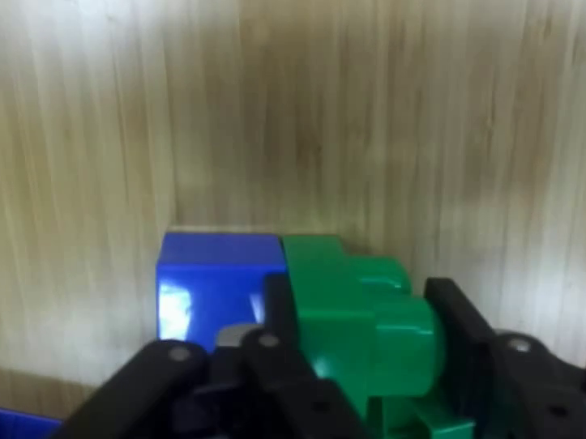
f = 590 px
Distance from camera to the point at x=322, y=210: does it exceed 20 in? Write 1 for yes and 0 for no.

0

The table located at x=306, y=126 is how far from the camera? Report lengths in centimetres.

18.6

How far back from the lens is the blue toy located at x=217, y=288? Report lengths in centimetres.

16.6

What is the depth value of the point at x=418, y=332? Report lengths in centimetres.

15.1

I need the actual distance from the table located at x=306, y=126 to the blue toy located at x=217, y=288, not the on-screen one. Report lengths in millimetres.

58

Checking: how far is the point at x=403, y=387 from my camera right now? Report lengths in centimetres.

15.2

